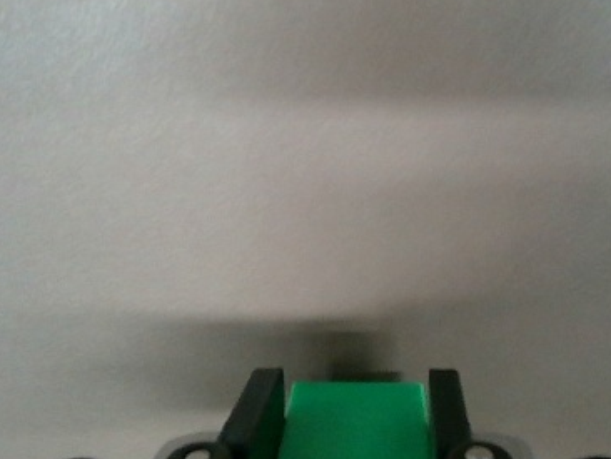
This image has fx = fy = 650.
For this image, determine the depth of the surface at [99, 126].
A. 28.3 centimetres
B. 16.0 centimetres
B
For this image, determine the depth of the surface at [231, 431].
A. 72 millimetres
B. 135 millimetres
B
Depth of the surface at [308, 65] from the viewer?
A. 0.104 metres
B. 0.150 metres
B
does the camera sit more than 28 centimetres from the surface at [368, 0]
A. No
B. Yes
A
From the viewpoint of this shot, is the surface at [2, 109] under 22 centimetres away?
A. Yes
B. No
A
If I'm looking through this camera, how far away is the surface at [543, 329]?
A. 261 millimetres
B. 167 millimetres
B
